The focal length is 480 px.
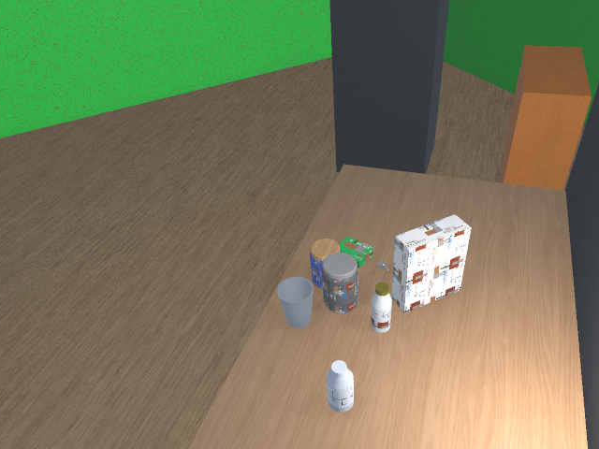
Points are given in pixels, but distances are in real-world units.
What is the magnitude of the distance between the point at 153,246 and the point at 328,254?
152.4cm

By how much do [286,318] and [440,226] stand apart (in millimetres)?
416

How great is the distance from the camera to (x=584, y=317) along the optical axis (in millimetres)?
1052

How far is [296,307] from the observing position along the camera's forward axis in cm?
109.4

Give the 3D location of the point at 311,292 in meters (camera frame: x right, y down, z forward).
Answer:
(0.028, 0.160, 1.131)

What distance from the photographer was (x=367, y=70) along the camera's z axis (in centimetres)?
242.7

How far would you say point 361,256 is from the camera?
1293 mm

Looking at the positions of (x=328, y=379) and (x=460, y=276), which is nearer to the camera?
(x=328, y=379)

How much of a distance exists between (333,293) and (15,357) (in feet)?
5.088

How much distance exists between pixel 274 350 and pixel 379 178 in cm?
76.4

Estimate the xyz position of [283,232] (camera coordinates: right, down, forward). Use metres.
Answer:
(-0.084, 0.041, 2.470)

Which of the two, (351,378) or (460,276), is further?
(460,276)

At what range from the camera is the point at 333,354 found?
3.571 ft

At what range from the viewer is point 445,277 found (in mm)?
1153

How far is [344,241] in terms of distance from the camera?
4.419 ft

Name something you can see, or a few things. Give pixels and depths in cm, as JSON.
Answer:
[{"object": "bottle", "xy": [340, 386], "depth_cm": 92.8}, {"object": "cup", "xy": [296, 293], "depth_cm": 117.0}, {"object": "box", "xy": [357, 250], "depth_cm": 131.5}]

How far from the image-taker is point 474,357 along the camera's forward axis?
1.054 meters

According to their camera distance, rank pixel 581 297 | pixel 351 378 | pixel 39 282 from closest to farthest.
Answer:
pixel 351 378 < pixel 581 297 < pixel 39 282
